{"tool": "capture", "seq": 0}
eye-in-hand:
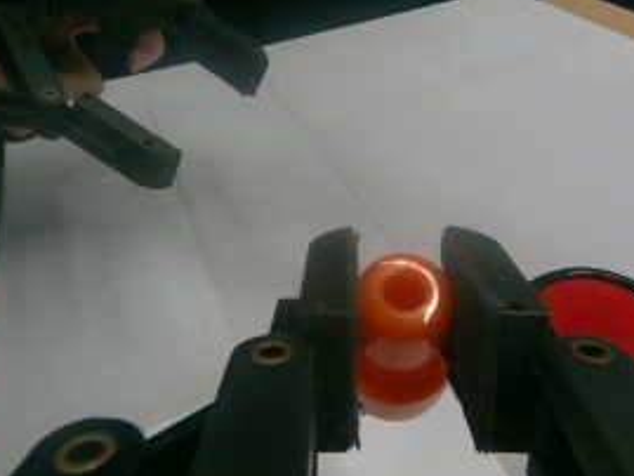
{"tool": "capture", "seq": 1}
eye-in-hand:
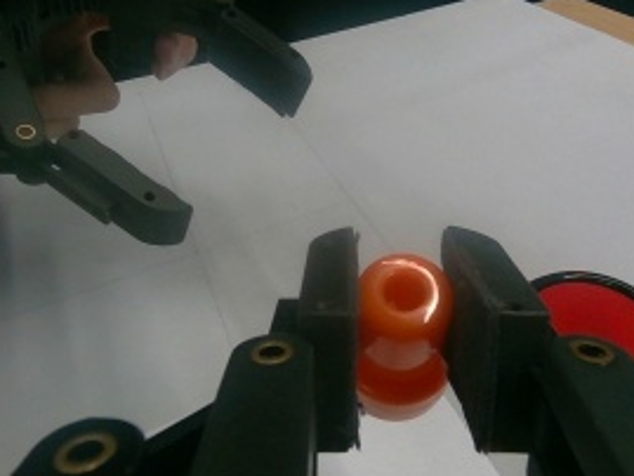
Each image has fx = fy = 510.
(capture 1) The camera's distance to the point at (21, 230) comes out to 31.7 centimeters.
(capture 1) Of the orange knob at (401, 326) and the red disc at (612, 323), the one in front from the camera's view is the orange knob.
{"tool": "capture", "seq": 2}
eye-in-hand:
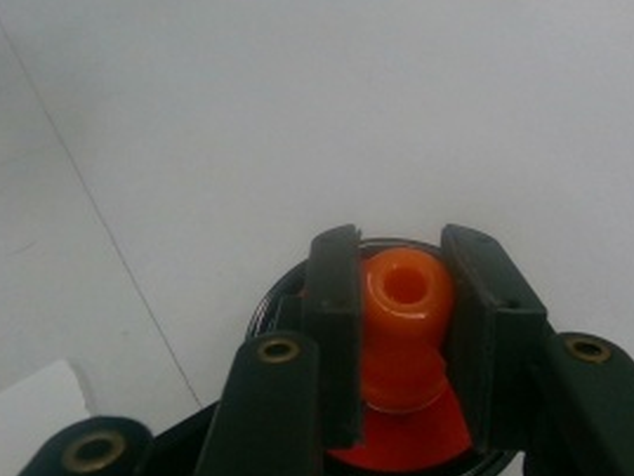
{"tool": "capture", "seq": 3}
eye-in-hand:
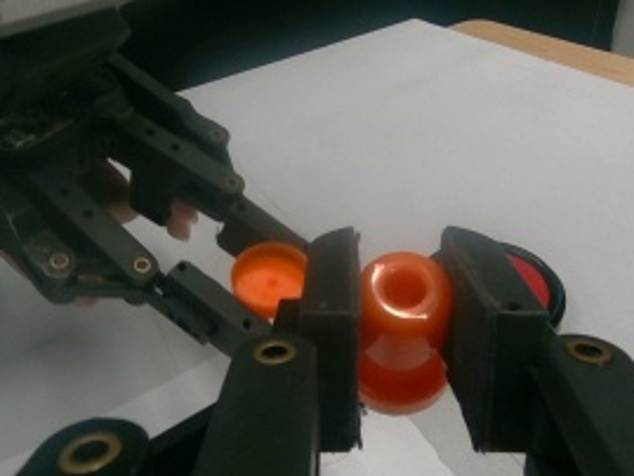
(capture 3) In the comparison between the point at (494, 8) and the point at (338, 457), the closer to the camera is the point at (338, 457).
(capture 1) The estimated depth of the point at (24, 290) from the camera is 27.8 centimeters.
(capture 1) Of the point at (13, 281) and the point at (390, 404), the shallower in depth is the point at (390, 404).
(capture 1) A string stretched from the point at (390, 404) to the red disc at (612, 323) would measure 15.3 centimeters.
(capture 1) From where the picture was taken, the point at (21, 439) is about 21.2 centimeters away.
